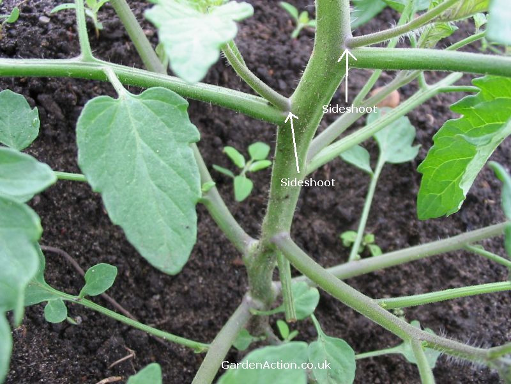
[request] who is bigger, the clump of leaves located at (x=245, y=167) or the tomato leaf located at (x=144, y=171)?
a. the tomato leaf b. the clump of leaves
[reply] a
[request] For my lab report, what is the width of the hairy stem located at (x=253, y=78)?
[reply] 4 mm
